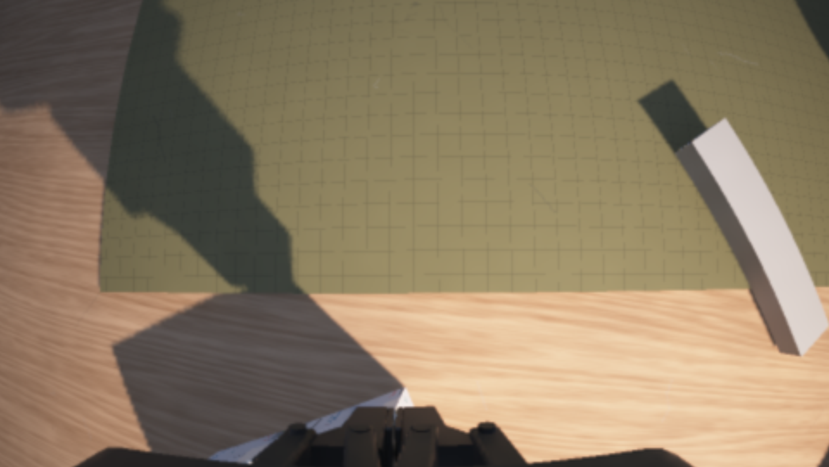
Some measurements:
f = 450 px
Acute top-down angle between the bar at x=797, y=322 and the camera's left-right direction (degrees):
57
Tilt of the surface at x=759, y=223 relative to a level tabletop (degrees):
0
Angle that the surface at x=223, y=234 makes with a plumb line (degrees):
90
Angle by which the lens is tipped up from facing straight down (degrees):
9
